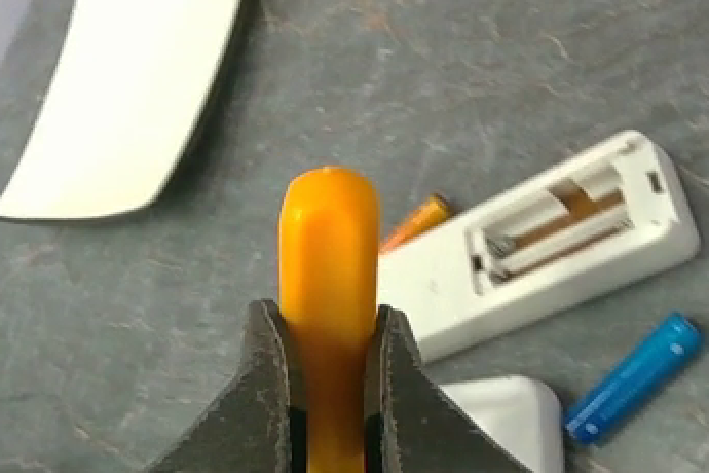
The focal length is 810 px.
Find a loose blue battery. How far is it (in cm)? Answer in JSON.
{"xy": [633, 375], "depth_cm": 21.1}
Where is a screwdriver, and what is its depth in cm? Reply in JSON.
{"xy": [329, 247], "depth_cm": 11.8}
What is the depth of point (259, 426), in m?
0.095
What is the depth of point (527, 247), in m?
0.242
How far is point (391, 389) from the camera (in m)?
0.110
